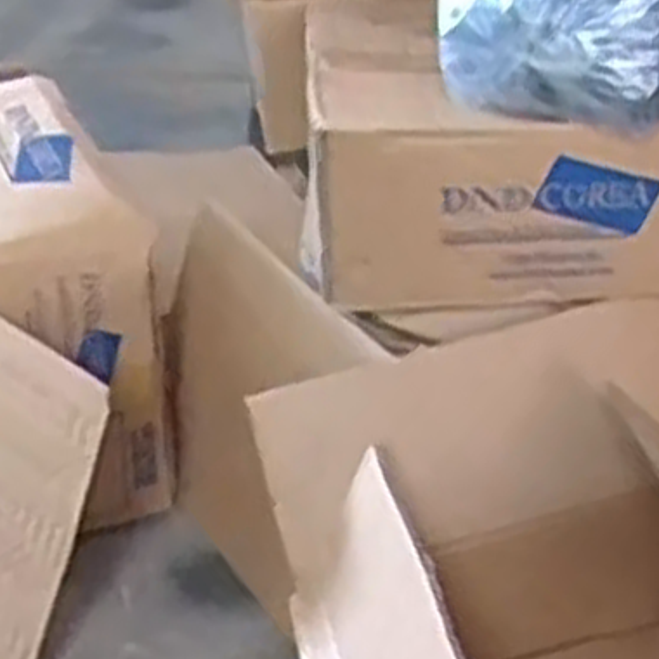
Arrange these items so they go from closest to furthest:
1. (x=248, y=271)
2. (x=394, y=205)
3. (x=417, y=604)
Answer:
(x=417, y=604) < (x=394, y=205) < (x=248, y=271)

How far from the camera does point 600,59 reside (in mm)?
868

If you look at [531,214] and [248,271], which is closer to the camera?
[531,214]

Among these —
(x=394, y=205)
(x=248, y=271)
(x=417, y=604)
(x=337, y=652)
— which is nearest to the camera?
(x=417, y=604)

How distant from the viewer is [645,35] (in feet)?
2.829

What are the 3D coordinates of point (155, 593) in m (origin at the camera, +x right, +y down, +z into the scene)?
(-0.143, 0.218, 1.128)

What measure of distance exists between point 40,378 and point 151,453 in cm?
19.4

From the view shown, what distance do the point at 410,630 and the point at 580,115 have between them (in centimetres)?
36.2

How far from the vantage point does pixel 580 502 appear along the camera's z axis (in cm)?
98.8

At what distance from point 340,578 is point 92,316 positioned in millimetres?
316

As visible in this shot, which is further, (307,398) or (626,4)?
(307,398)

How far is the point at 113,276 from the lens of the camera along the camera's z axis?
105.5cm

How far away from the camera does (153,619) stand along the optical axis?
110.3 cm

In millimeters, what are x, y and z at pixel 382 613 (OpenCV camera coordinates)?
(31, 167, 795)

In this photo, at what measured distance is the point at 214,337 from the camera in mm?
1153

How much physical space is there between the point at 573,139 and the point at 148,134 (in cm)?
129.9

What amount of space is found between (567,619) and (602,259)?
263 millimetres

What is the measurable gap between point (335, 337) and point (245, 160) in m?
0.652

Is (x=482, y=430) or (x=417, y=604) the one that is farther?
(x=482, y=430)

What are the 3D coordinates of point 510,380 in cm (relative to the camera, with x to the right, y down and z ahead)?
(13.0, 3.7, 96.3)

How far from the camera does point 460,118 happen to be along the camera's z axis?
977mm

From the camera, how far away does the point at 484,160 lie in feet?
2.994

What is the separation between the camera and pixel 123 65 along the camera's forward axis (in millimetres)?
2129
